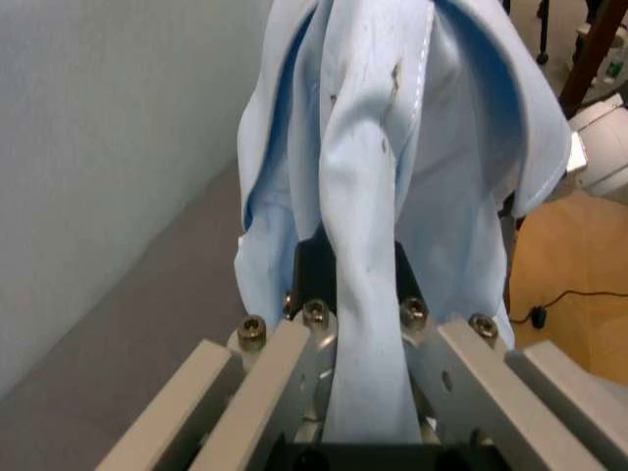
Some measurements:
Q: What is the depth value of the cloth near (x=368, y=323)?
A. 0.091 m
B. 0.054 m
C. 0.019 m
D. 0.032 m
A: A
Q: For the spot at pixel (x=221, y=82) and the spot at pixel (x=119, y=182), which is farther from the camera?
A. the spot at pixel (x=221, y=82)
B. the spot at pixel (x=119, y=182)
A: A
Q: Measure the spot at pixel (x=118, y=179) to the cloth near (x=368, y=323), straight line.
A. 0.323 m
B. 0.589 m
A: B
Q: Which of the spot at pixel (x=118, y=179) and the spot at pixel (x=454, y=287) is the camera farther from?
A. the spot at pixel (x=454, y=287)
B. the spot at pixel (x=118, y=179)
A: B
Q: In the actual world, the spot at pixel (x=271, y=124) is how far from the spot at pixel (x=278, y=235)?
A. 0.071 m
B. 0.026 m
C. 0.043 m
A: C
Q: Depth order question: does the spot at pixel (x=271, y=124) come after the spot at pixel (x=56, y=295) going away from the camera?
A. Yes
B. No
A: B
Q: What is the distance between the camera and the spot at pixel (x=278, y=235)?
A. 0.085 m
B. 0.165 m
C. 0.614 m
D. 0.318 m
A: B
